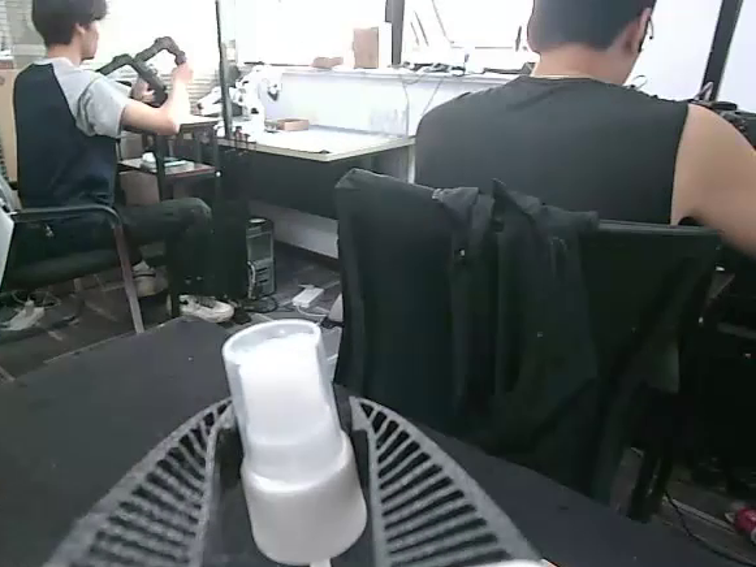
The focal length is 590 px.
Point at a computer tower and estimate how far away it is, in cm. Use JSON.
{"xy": [259, 228], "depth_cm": 226.8}
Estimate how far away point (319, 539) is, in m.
0.120
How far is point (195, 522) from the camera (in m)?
0.092
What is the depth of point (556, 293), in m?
0.580
